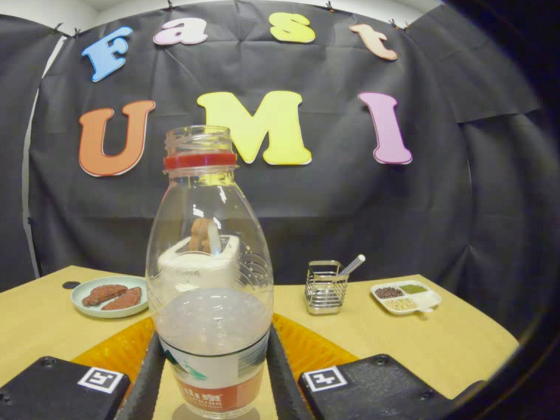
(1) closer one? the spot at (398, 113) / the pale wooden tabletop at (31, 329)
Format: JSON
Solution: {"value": "pale wooden tabletop at (31, 329)"}
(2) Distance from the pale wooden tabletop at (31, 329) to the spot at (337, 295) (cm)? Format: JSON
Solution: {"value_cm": 62.4}
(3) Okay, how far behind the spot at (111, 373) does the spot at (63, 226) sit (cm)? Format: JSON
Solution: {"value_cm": 58.9}
